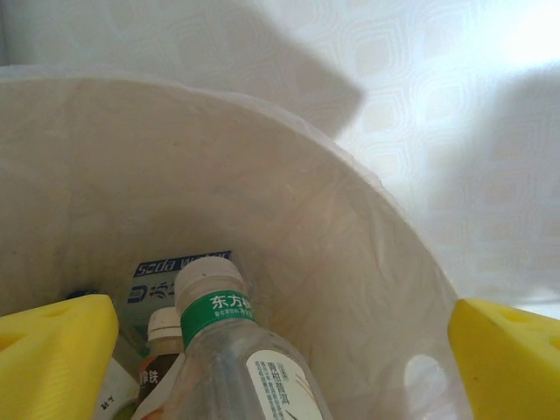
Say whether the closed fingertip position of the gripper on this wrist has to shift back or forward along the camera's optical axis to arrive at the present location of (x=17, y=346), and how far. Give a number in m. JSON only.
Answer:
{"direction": "back", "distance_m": 0.028}

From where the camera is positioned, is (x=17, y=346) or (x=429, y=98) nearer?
(x=17, y=346)

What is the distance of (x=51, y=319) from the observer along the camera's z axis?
7.7 centimetres

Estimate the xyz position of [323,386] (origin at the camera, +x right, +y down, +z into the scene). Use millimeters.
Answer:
(32, 128, 246)

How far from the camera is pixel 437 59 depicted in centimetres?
23.7

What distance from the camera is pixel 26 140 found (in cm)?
15.4

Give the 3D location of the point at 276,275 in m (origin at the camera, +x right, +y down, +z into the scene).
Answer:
(-0.002, 0.051, 0.263)

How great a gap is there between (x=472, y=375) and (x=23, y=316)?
0.110 meters

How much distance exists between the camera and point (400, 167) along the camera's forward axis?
0.300 meters

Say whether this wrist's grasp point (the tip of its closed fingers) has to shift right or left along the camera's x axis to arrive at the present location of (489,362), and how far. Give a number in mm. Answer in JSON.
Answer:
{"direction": "right", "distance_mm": 48}

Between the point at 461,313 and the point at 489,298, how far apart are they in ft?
1.158

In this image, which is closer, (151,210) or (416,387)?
(416,387)

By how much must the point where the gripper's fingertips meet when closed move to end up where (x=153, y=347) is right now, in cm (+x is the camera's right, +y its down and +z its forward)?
(-7.2, 4.9, 9.8)

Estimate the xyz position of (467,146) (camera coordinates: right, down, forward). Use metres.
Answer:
(0.151, -0.050, 0.272)

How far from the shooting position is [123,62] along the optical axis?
0.304 metres

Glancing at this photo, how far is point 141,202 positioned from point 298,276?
12.1cm

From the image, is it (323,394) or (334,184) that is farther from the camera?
(323,394)

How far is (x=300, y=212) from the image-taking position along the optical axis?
0.232 m

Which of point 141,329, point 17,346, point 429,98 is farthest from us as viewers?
point 429,98

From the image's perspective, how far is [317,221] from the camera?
0.229m

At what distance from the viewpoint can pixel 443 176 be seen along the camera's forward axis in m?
0.295

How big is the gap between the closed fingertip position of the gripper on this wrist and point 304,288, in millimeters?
158

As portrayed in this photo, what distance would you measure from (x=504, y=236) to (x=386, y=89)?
0.186 meters

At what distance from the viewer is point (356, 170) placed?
0.205 metres

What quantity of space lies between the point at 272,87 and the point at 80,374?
25.0 cm

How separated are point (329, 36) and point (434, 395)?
235mm

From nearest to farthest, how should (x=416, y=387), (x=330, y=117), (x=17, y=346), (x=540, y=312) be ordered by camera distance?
(x=17, y=346) < (x=416, y=387) < (x=330, y=117) < (x=540, y=312)
